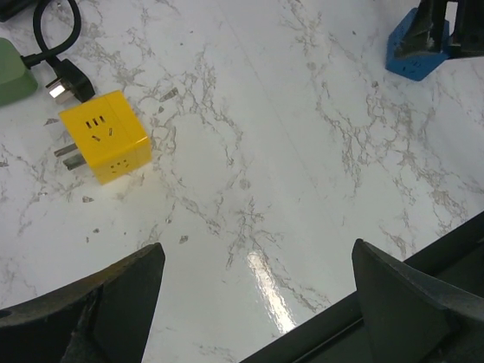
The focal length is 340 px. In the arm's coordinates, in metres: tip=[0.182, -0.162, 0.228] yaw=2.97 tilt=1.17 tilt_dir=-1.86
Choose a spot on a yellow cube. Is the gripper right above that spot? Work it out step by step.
Yellow cube: at (106, 137)
Spot straight below the gripper: (205, 281)
Error right in the picture: about -0.099 m
Error up in the picture: about 0.122 m
Picture right, in the arm's axes = (cos(yaw), sin(yaw)) = (cos(2.97), sin(2.97)) = (-0.985, 0.171)
Picture up, in the arm's axes = (-sin(yaw), cos(yaw)) = (-0.171, -0.985)
Move = error right * picture right + error up * picture up = -0.099 * (-0.985, 0.171) + 0.122 * (-0.171, -0.985) = (0.077, -0.137) m
Target = tip + move = (0.182, -0.162) + (0.077, -0.137) = (0.259, -0.299) m
Distance to move = sqrt(0.077^2 + (-0.137)^2) = 0.157 m
Lined up (within 0.02 m)? 0.157 >= 0.02, so no
